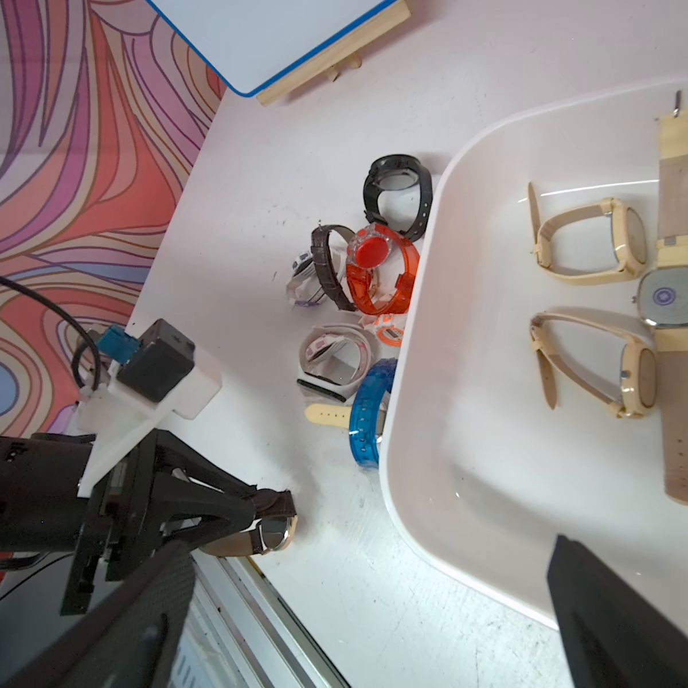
If the arm must approach the orange watch seen at (x=369, y=249) from the side without crossing over the cream watch seen at (x=675, y=288) in the image, should it come from the left or right?
=> left
If this photo were flipped horizontally, would the cream watch seen at (x=675, y=288) appear on the right or left side of the gripper?
=> left
Scanning the photo from its right edge to its left, does the centre come before or after the beige watch seen at (x=633, y=405)?
=> after
Sweeping across the image from its left edge, which of the orange watch seen at (x=369, y=249) or the beige watch seen at (x=633, y=405) would the gripper draw level with first?
=> the orange watch
Turn the image upside down: which of the beige watch seen at (x=633, y=405) or the orange watch seen at (x=369, y=249) would now appear higher?
=> the beige watch
